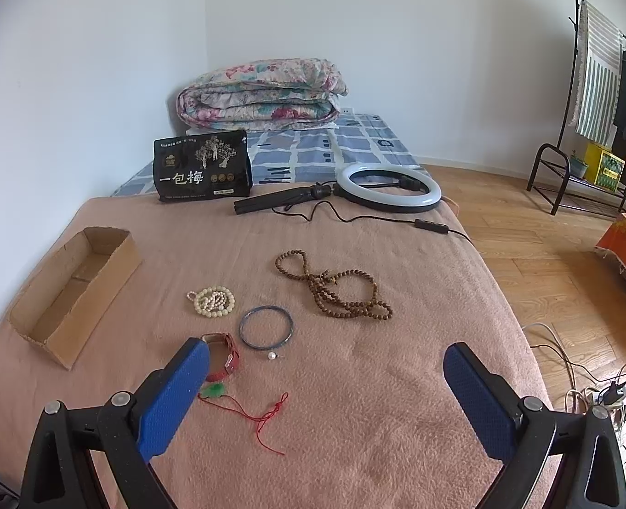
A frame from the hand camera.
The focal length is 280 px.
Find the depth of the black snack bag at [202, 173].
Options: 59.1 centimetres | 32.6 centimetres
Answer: 59.1 centimetres
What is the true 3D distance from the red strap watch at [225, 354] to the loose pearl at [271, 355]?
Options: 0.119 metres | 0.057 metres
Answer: 0.057 metres
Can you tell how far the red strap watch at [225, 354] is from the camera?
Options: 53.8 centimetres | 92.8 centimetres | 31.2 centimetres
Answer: 31.2 centimetres
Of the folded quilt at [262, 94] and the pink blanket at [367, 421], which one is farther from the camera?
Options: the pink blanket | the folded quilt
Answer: the folded quilt
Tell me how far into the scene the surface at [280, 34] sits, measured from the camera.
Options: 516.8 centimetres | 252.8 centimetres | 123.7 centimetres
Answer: 123.7 centimetres
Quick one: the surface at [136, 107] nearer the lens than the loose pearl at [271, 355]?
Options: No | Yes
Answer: No
